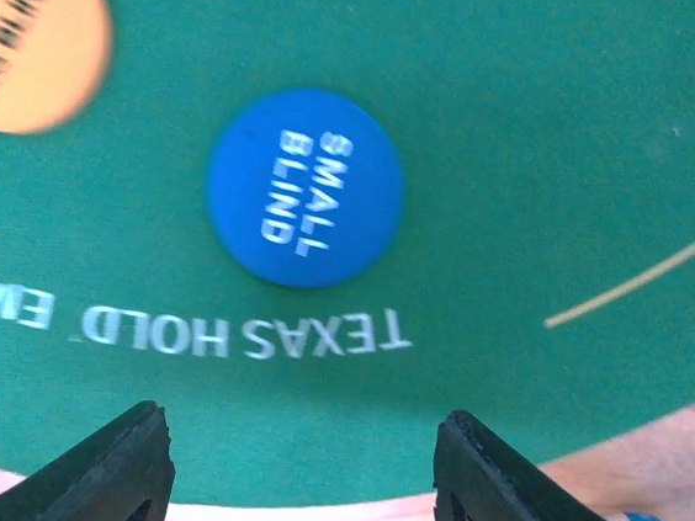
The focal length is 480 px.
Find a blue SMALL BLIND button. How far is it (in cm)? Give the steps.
Location: (303, 187)
Opposite edges: (305, 89), (305, 287)
Apparent size = 287 - 89 = 198 px
Actual size ≈ 5.0 cm
Distance from the camera = focal length * actual size / apparent size = 480 * 5.0 / 198 = 12.1 cm
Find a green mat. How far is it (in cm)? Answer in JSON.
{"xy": [548, 117], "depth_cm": 11.9}
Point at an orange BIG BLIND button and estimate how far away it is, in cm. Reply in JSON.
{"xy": [6, 46], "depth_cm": 11.9}
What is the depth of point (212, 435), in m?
0.13
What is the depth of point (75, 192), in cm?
12.5
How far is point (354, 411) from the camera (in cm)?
13.0
